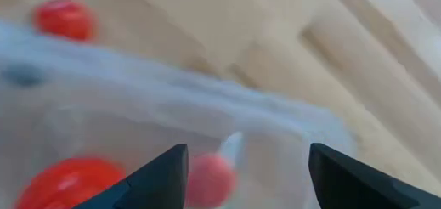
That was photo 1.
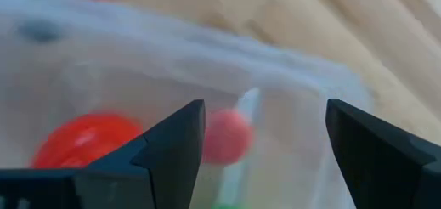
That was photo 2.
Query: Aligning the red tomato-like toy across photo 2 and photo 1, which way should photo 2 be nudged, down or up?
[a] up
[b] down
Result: b
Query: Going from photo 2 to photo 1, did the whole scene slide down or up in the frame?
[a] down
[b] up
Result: a
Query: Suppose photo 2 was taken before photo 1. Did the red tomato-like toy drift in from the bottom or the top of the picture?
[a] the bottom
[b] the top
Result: b
